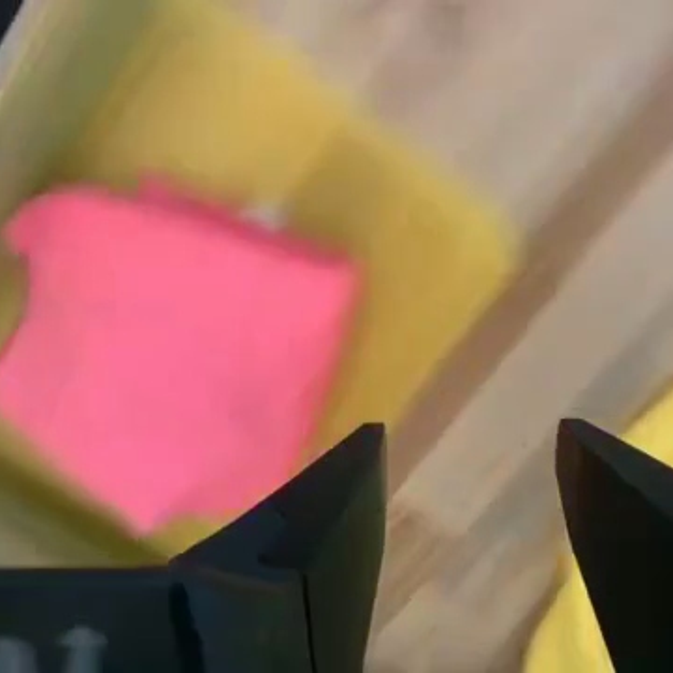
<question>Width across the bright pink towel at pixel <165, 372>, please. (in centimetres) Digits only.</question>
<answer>14.7</answer>
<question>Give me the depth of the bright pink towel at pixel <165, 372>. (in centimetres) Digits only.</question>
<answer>27.3</answer>
